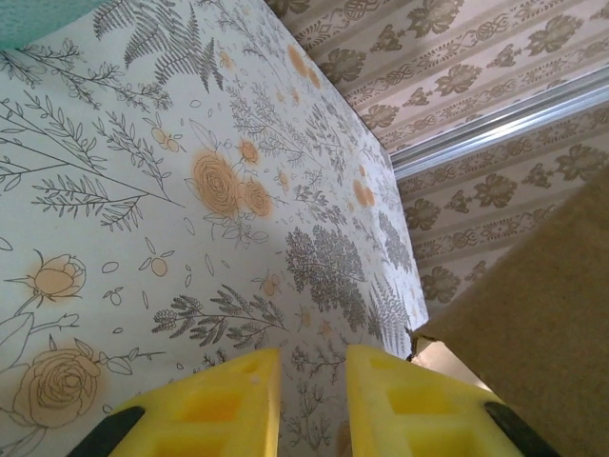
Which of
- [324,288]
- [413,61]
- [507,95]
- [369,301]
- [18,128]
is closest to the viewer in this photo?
[18,128]

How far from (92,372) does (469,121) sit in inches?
28.05

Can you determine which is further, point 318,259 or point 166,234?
point 318,259

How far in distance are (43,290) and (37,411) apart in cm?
4.1

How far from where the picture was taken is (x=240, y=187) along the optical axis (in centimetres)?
26.4

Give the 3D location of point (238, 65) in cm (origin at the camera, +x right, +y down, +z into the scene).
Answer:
(-6.0, -14.0, 31.6)

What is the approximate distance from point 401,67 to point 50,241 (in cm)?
53.0

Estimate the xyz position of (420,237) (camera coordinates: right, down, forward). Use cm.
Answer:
(21.7, 1.6, 71.6)

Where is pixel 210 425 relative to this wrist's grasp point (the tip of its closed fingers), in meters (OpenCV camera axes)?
(-0.017, -0.003, -0.034)

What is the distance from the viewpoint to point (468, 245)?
66.2cm

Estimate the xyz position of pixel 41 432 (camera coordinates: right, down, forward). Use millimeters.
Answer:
(-89, 68, 122)

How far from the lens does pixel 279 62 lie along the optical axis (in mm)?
395

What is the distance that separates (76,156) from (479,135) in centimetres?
67.6

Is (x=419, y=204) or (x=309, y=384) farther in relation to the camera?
(x=419, y=204)

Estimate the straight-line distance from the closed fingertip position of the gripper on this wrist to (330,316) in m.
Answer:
0.232

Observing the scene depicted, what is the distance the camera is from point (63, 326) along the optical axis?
13.8 centimetres

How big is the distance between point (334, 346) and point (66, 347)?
215 millimetres

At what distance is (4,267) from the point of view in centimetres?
12.7

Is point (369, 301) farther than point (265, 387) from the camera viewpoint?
Yes

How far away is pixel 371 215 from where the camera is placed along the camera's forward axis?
0.512 meters

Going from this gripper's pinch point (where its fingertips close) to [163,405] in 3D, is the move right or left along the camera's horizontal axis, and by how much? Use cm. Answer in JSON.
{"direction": "left", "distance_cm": 2.8}

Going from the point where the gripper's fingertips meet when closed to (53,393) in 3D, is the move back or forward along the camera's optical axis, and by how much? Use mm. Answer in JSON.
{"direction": "forward", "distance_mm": 35}

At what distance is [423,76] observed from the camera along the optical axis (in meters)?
0.570

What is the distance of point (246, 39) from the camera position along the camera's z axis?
1.128 feet

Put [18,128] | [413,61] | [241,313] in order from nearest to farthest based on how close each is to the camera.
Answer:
[18,128] → [241,313] → [413,61]

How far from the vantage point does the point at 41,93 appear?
158mm

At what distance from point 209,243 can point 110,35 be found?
126 mm
